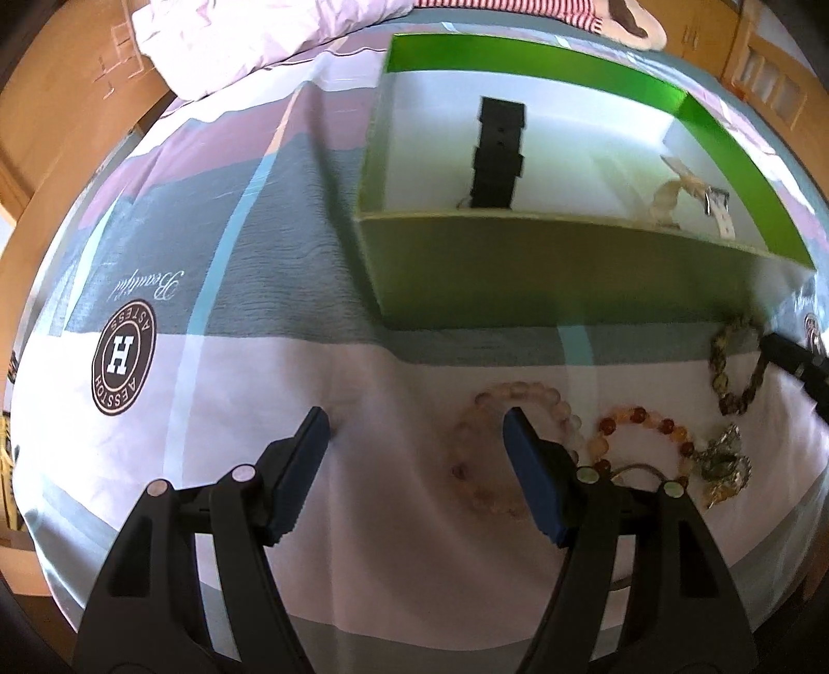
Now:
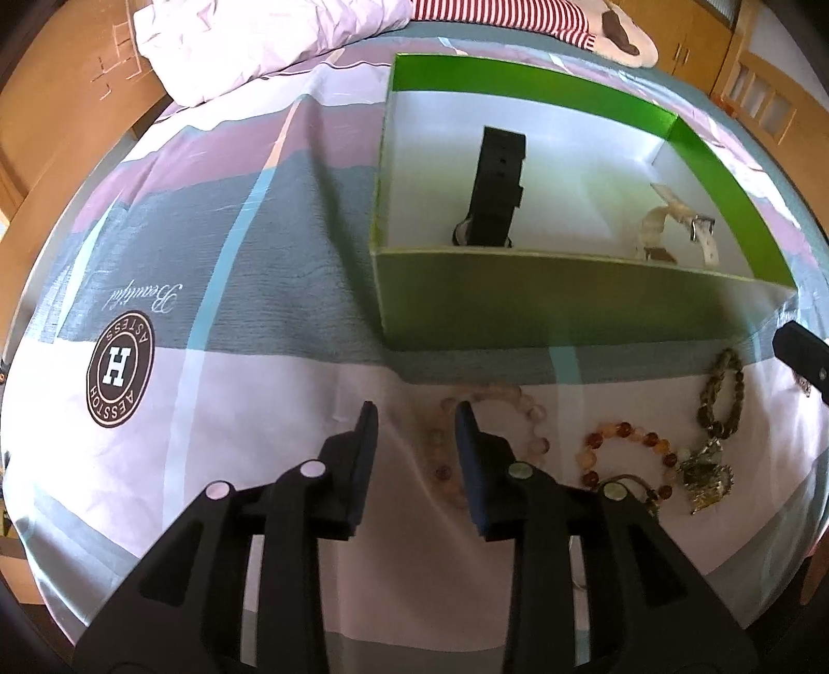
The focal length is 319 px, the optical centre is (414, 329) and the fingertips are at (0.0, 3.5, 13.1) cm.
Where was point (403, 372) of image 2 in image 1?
[401, 352]
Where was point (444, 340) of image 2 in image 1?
[445, 318]
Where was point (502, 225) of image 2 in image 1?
[503, 195]
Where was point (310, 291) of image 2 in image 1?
[307, 271]
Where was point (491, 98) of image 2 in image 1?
[494, 76]
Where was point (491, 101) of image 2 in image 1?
[494, 79]
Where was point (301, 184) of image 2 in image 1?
[301, 166]
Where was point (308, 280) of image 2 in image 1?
[305, 261]
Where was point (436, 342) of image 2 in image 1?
[436, 321]
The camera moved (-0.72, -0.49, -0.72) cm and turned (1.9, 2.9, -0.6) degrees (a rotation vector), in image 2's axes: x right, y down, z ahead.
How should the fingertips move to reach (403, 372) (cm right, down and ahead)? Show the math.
Match in image 1: (401, 352)
Lens distortion: small
Corrected for the turn = (401, 352) rotated by (-1.9, -2.9, 0.6) degrees = (384, 363)
Shift in x = 384 − 403 = -19 px
Pixels from centre = 384 − 414 = -30 px
Depth = (focal length × move right − pixels from centre × move ahead) ÷ shift = (319 × (-0.72) − (-30) × (-0.72)) ÷ (-19) = (-229.68 − 21.6) ÷ (-19) = -251.28 ÷ (-19) = 13.2 cm
Right of the camera = (x − centre x) × depth ÷ focal length = (403 − 414) × 13.2 ÷ 319 = -0.5 cm
Down from the camera = (y − centre y) × depth ÷ focal length = (372 − 329) × 13.2 ÷ 319 = 1.8 cm
Offset = (right, down, depth) − fingertips = (-0.5, 1.8, 13.2) − (0.0, 3.5, 13.1) = (-0.5, -1.7, 0.1) cm
Is that point where the fingertips would close? maybe
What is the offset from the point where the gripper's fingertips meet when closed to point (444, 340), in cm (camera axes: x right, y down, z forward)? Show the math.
Match in image 1: (445, 318)
Lens distortion: small
Corrected for the turn = (445, 318) rotated by (-1.9, -2.9, 0.6) degrees = (429, 329)
Shift in x = 429 − 444 = -15 px
Pixels from centre = 429 − 414 = 15 px
Depth = (focal length × move right − pixels from centre × move ahead) ÷ shift = (319 × (-0.72) − 15 × (-0.72)) ÷ (-15) = (-229.68 − (-10.8)) ÷ (-15) = -218.88 ÷ (-15) = 14.6 cm
Right of the camera = (x − centre x) × depth ÷ focal length = (444 − 414) × 14.6 ÷ 319 = 1.4 cm
Down from the camera = (y − centre y) × depth ÷ focal length = (340 − 329) × 14.6 ÷ 319 = 0.5 cm
Offset = (right, down, depth) − fingertips = (1.4, 0.5, 14.6) − (0.0, 3.5, 13.1) = (1.4, -3.0, 1.5) cm
Is that point where the fingertips would close? no
